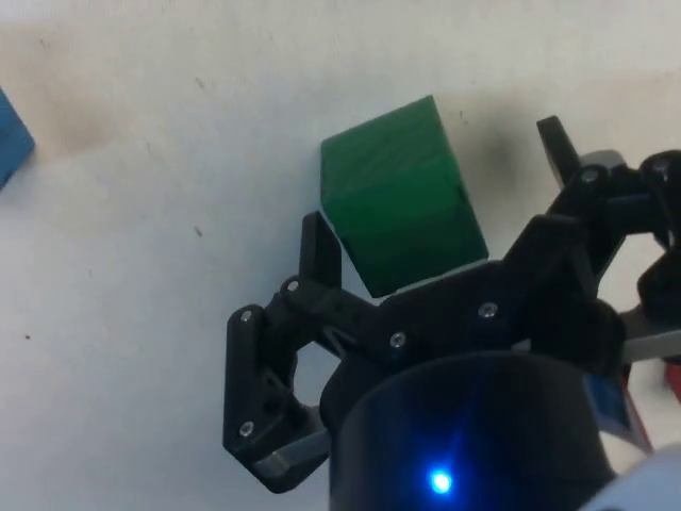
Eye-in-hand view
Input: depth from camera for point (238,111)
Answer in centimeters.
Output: Approx. 25.8 cm
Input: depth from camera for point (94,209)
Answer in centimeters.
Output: Approx. 28.4 cm
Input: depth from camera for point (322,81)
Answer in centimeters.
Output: Approx. 25.1 cm
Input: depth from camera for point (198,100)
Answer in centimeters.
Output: Approx. 25.5 cm
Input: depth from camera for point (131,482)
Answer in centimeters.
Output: Approx. 40.7 cm
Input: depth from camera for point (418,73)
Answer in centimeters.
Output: Approx. 25.1 cm
